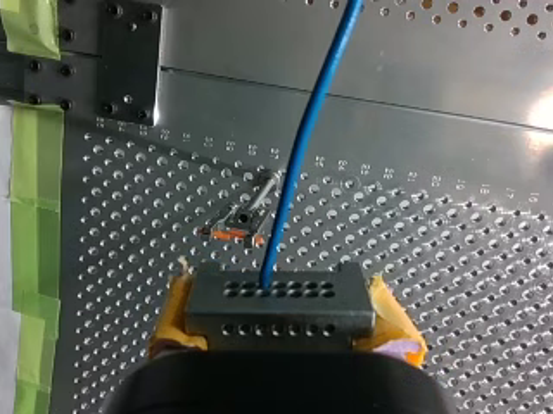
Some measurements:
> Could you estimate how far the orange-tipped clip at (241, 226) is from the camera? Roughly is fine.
336 millimetres
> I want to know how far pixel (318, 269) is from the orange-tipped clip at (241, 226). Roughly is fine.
162 millimetres
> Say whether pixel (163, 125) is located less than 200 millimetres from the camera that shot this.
nope
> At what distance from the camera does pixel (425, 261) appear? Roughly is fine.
464 millimetres
